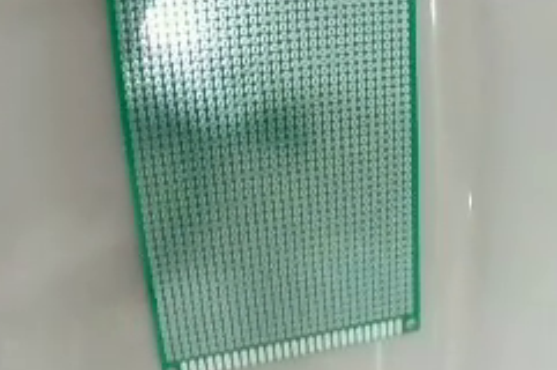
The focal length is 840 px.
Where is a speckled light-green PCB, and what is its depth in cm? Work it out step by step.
Position in the image: (264, 149)
Endpoints: (128, 168), (419, 136)
Size in pixels = √((419 − 128)² + (168 − 136)²) = 293 px
Real size ≈ 8.3 cm
Distance = focal length × real size ÷ size in pixels = 840 × 8.3 ÷ 293 = 23.8 cm
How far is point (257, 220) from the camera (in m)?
0.23
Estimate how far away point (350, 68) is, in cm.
22.4
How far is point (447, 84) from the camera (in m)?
0.23
